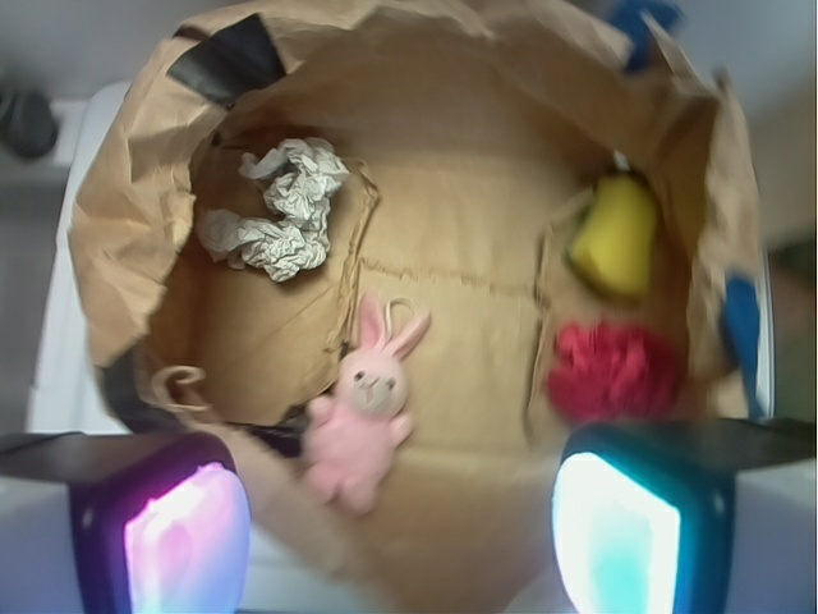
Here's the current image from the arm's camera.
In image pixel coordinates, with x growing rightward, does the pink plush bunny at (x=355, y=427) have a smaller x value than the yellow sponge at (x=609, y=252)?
yes
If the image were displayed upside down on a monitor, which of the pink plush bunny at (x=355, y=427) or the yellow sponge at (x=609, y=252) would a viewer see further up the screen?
the pink plush bunny
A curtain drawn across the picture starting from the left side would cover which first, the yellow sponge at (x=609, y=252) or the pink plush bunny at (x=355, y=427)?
the pink plush bunny
